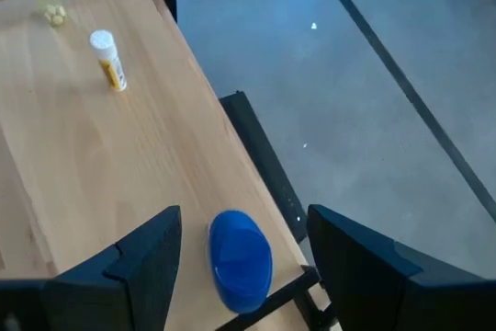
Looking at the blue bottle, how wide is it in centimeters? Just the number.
4.1

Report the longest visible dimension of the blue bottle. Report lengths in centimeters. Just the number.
7.0

